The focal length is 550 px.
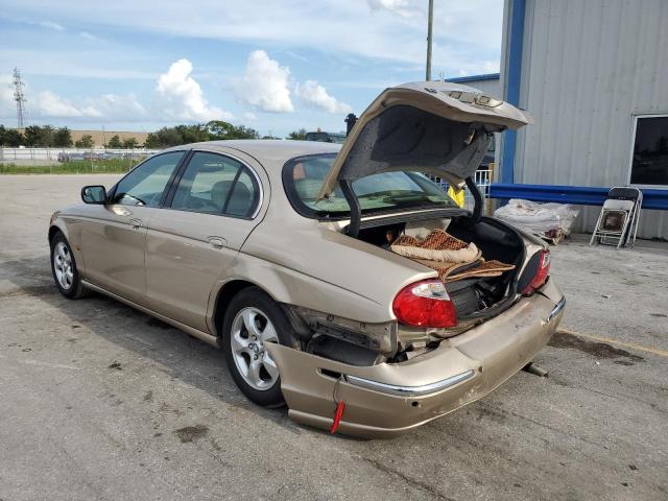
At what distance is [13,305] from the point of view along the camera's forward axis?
542cm

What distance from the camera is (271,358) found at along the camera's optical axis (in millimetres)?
3043

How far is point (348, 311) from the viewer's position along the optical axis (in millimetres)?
2721

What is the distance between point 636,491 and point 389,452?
117 cm

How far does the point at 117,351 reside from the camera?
4.23 m

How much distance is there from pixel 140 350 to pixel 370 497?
7.99 ft

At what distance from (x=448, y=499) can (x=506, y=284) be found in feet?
4.84

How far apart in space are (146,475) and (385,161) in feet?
6.96

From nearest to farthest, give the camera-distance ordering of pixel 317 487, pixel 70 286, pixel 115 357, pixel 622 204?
pixel 317 487 → pixel 115 357 → pixel 70 286 → pixel 622 204

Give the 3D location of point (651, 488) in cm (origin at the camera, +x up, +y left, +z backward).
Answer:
(-112, -149, -258)

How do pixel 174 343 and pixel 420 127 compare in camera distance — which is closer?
pixel 420 127

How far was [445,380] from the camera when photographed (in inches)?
104

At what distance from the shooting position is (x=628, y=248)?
8578 mm

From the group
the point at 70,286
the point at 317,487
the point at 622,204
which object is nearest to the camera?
the point at 317,487

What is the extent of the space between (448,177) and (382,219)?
2.76 ft

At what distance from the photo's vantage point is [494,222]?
4039 millimetres

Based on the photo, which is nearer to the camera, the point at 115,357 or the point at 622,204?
the point at 115,357

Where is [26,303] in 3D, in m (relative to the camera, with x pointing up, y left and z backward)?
(-0.53, 3.07, -5.48)

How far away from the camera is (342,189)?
3148 mm

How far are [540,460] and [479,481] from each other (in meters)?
0.39

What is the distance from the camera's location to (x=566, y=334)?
463cm

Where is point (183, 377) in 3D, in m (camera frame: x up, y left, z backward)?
(-0.87, 1.04, -3.78)
